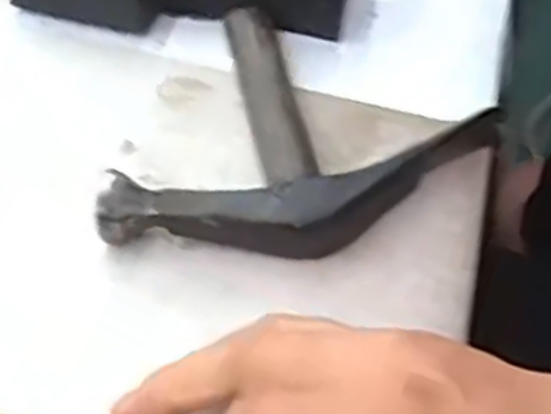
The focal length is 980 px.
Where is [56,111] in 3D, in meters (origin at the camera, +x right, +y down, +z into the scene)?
(-0.103, -0.045, 0.458)

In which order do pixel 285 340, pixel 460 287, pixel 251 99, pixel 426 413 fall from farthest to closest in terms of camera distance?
1. pixel 251 99
2. pixel 460 287
3. pixel 285 340
4. pixel 426 413

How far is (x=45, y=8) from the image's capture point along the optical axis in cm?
47.7

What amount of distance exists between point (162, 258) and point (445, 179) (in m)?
0.124

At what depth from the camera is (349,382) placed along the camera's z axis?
295 millimetres

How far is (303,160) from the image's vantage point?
400 mm

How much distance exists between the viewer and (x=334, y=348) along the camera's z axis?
308 millimetres

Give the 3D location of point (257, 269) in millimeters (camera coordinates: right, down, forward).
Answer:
(-7, 25, 391)

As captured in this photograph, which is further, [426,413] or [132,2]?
[132,2]

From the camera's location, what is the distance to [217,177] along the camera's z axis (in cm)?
42.0

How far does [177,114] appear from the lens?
1.451ft

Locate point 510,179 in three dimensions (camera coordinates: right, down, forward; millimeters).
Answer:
(219, -25, 907)

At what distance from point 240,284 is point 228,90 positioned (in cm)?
10.3

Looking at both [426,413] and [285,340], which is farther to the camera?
[285,340]

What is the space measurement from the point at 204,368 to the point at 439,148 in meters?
0.152

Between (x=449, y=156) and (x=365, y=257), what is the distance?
6.2 cm

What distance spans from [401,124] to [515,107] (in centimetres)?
106.6

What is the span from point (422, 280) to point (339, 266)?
3.3cm

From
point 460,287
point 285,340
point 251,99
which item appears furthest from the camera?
point 251,99

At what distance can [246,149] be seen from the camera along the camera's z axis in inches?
16.52

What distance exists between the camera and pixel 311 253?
39.1 cm

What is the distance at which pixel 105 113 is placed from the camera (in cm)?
44.9

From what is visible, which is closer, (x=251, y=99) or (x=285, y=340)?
(x=285, y=340)
